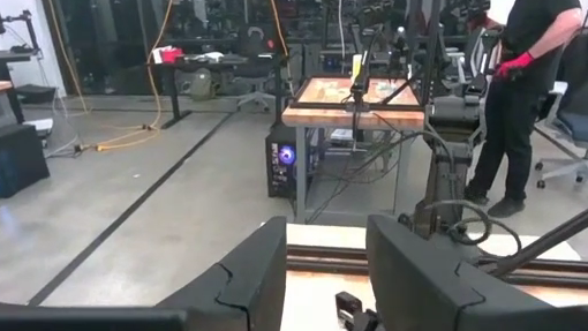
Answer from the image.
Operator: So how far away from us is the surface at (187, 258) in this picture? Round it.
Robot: around 7ft
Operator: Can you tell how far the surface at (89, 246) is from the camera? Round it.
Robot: around 8ft
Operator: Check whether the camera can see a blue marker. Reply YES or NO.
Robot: NO
